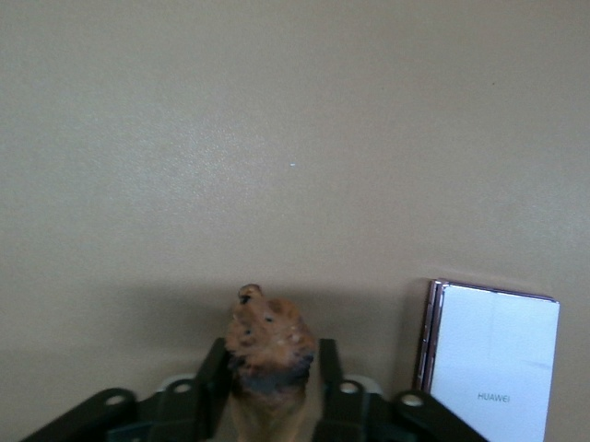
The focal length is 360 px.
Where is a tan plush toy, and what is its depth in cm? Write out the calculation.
Position in the image: (269, 340)
Edges: (230, 363), (310, 363)
Apparent size = 310 − 230 = 80 px
True size ≈ 3.0 cm
Distance = focal length × true size ÷ apparent size = 360 × 3.0 ÷ 80 = 13.5 cm
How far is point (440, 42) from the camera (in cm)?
20.2
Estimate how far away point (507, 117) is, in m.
0.207
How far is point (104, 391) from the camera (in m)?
0.110
